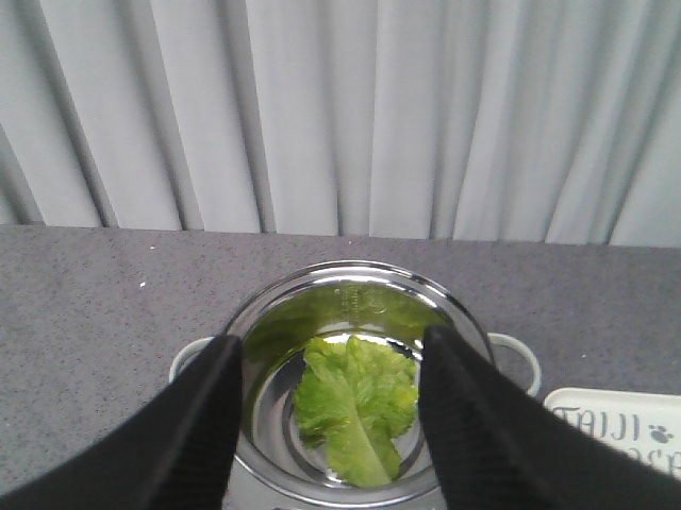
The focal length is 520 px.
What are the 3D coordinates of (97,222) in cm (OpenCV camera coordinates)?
(-36.1, -1.6, 82.8)

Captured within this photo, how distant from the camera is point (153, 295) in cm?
69.9

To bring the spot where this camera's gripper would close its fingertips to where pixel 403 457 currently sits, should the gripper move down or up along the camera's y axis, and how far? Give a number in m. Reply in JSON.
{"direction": "down", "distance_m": 0.151}

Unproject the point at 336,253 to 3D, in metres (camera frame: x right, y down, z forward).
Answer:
(0.012, 0.030, 0.747)

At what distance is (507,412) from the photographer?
8.2cm

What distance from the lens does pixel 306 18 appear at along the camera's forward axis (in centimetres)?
59.9

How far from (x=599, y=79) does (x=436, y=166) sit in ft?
0.692

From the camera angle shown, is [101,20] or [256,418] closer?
[256,418]

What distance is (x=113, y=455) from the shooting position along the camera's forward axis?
0.071 m

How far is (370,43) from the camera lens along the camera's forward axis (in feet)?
1.977

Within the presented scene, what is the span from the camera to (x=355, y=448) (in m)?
0.417

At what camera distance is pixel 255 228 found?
791 mm

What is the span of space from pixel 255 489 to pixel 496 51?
19.27 inches

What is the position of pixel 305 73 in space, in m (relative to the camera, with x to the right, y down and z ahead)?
(-0.027, -0.191, 0.635)

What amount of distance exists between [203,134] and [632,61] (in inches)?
19.96

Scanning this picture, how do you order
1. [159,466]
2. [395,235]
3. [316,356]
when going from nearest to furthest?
1. [159,466]
2. [316,356]
3. [395,235]

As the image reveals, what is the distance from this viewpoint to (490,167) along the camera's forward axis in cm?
66.9

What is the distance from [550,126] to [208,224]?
0.491 m

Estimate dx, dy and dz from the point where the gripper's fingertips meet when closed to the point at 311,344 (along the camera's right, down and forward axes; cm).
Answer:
(-1.7, 7.9, 39.1)

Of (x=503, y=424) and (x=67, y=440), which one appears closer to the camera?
(x=503, y=424)

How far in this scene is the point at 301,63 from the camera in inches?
24.63

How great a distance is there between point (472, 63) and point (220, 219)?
0.410 metres

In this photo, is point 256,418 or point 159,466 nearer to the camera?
point 159,466

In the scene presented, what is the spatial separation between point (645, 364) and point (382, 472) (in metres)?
0.355

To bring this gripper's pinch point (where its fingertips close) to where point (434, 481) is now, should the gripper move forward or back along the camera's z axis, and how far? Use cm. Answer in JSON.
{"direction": "forward", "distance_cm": 23.5}

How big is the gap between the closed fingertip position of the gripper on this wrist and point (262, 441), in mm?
351

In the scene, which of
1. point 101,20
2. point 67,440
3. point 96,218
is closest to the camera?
point 67,440
